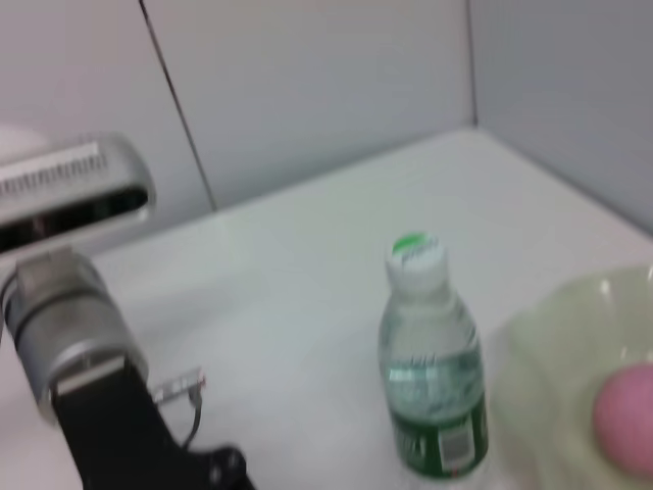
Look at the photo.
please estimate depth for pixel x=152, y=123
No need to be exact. Depth: 28 in.
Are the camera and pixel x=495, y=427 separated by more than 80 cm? No
